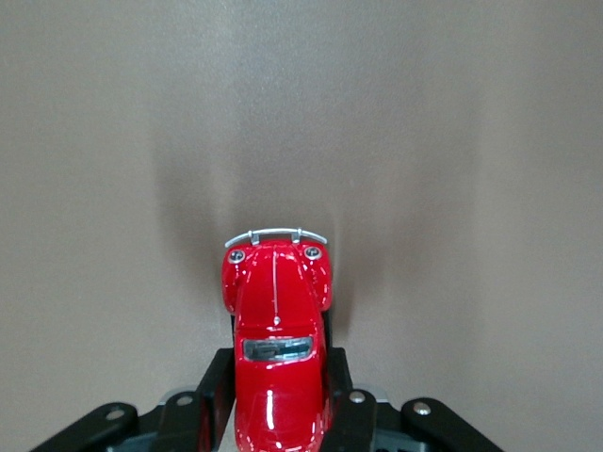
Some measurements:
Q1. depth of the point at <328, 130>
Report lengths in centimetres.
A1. 15.2 centimetres

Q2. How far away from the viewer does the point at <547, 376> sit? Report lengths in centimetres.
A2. 17.3 centimetres

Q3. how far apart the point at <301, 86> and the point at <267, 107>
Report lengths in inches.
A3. 0.7 inches

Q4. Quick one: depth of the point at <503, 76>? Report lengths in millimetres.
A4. 150 millimetres

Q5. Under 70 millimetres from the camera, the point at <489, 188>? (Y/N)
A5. N

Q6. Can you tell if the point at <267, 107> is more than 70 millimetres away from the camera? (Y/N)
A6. Y

